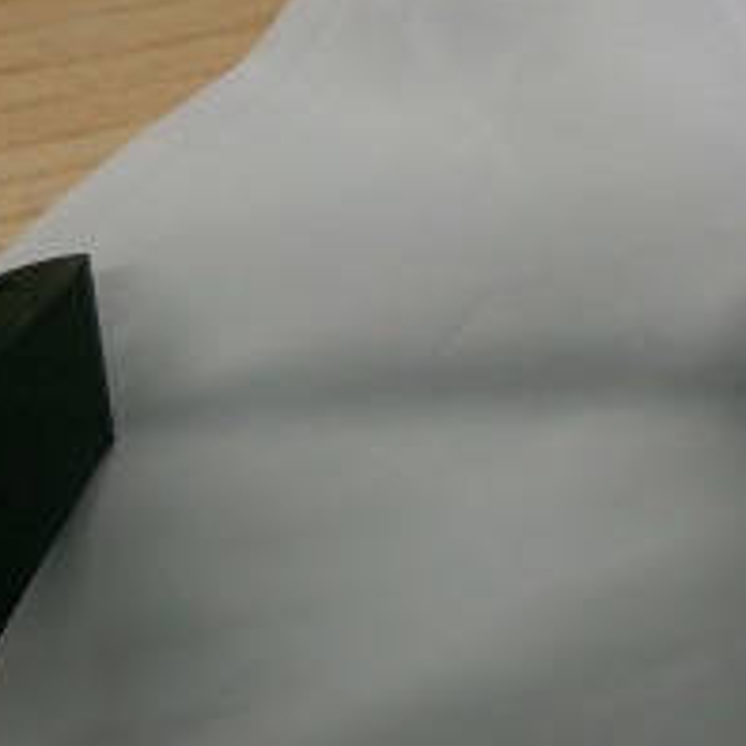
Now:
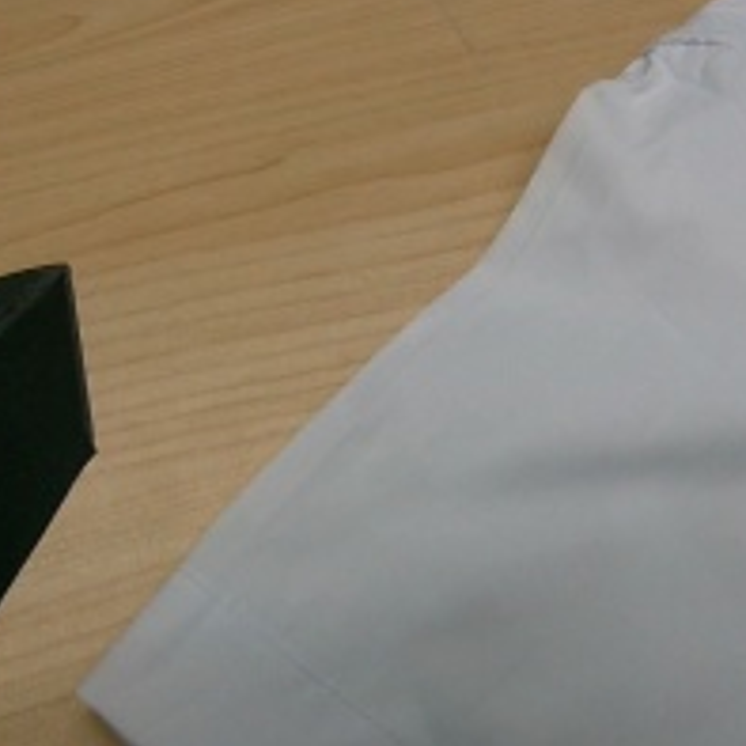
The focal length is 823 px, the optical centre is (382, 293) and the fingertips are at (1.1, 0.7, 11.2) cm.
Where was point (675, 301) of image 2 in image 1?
[533, 120]
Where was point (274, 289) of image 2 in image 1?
out of view
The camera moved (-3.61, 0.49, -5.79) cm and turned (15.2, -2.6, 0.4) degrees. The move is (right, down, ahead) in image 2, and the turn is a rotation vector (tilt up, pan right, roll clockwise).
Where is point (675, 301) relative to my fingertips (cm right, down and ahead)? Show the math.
Match in image 1: (533, 120)
Lens distortion: small
Without the rotation = (533, 120) rotated by (-15.2, 2.6, -0.4) degrees = (568, 339)
Parallax in x = 568 - 675 = -107 px
Pixels from centre = 568 - 382 = 186 px
Depth = (focal length * move right - pixels from centre * move ahead) / parallax = (823 * (-3.61) - 186 * (-5.79)) / (-107) = (-2971.03 - (-1076.94)) / (-107) = -1894.09 / (-107) = 17.7 cm
Right of the camera = (x - centre x) * depth / focal length = (675 - 382) * 17.7 / 823 = 6.3 cm
Down from the camera = (y - centre y) * depth / focal length = (301 - 293) * 17.7 / 823 = 0.2 cm
From the fingertips = (right, down, depth) - fingertips = (6.3, 0.2, 17.7) - (1.1, 0.7, 11.2) = (5.2, -0.5, 6.5) cm
If I closed now, would that point be between the fingertips? no
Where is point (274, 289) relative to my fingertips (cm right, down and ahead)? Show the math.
Match in image 1: out of view, so can't triangulate
Depth by eye ≈ 18.5 cm
Right of the camera = (x - centre x) * depth / focal length = (274 - 382) * 18.5 / 823 = -2.4 cm
Down from the camera = (y - centre y) * depth / focal length = (289 - 293) * 18.5 / 823 = -0.1 cm
From the fingertips = (right, down, depth) - fingertips = (-2.4, -0.1, 18.5) - (1.1, 0.7, 11.2) = (-3.5, -0.8, 7.3) cm
If I closed now, would that point be between the fingertips? no
